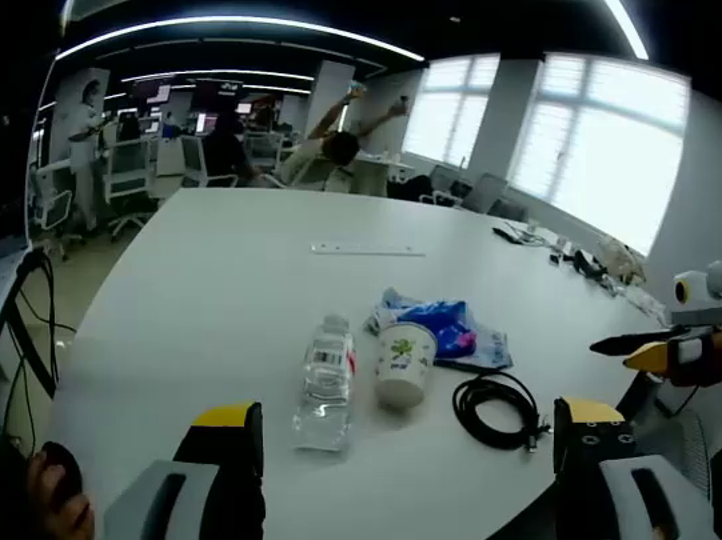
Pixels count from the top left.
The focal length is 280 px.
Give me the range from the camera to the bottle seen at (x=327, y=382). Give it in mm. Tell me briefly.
The distance from the camera to the bottle seen at (x=327, y=382) is 256 mm.
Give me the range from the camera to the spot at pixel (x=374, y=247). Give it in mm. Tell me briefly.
The distance from the camera to the spot at pixel (x=374, y=247) is 700 mm.
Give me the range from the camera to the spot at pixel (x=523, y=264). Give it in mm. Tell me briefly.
The distance from the camera to the spot at pixel (x=523, y=264) is 852 mm.
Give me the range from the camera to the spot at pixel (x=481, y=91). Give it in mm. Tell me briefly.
The distance from the camera to the spot at pixel (x=481, y=91) is 2945 mm.
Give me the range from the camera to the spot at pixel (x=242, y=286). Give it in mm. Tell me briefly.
The distance from the camera to the spot at pixel (x=242, y=286) is 449 mm.
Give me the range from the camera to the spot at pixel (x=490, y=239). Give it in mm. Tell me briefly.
The distance from the camera to the spot at pixel (x=490, y=239) is 1047 mm.
